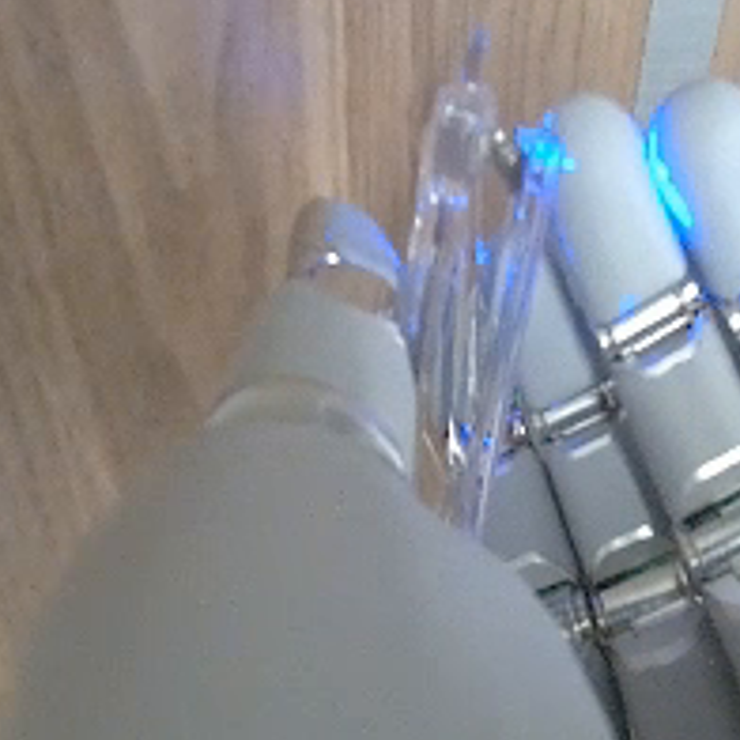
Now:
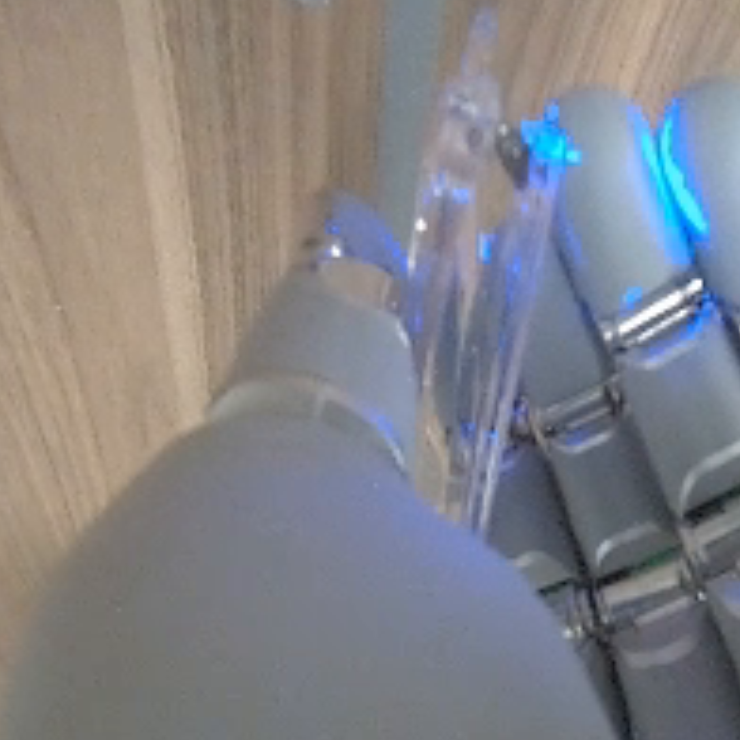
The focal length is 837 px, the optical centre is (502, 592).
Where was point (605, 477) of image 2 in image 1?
moved
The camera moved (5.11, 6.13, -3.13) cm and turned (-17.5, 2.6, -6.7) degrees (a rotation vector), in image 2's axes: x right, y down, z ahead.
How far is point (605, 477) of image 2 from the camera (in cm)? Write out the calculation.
In image 1: it moved, so can't triangulate
Depth ≈ 12.0 cm
